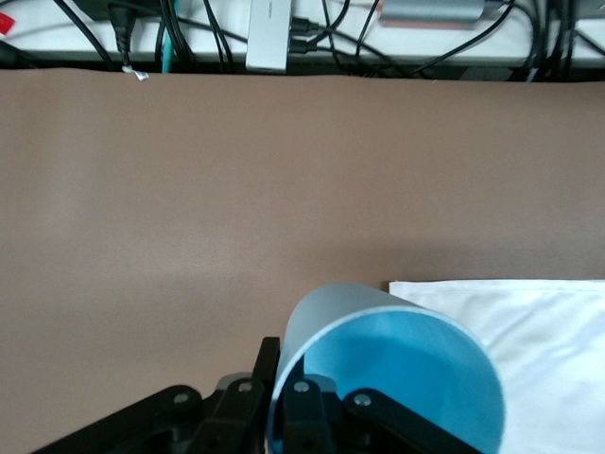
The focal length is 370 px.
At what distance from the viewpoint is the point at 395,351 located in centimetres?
19.1

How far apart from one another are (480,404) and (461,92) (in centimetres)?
29.8

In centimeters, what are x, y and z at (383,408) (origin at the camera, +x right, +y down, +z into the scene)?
(2.3, 5.2, 10.6)

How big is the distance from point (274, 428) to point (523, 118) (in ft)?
1.177

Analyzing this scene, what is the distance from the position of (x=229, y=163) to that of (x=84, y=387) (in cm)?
23.8

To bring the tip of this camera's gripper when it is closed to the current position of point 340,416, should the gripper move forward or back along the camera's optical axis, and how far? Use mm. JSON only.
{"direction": "back", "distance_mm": 54}

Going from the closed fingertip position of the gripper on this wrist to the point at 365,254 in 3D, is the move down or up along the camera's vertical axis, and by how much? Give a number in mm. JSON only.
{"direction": "up", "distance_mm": 41}

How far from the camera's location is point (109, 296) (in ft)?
1.082

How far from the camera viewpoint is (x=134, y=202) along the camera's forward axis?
33.8 cm

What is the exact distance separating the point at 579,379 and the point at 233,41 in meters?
0.448

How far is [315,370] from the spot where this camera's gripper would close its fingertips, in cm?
3.9

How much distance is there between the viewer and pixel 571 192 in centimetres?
33.7

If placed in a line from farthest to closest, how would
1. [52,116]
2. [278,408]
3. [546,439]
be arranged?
1. [52,116]
2. [546,439]
3. [278,408]

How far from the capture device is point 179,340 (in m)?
0.326

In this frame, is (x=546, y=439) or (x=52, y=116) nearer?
(x=546, y=439)

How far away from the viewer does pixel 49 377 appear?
0.323m

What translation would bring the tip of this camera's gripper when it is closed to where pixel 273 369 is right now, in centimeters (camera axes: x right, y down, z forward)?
(-0.1, -1.2, -3.0)

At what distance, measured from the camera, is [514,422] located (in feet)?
1.038

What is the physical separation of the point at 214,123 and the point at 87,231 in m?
0.154

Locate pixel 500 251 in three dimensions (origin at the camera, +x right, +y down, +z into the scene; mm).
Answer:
(178, 18, 332)

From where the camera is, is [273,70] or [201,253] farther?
[273,70]

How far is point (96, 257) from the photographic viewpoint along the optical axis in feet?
1.093

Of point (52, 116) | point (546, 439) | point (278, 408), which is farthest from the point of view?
point (52, 116)

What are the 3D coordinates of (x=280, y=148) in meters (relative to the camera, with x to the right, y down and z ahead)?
(-0.023, -0.078, 0.343)

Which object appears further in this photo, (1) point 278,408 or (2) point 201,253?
(2) point 201,253

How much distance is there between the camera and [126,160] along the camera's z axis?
1.122ft

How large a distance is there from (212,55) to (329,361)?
0.316 metres
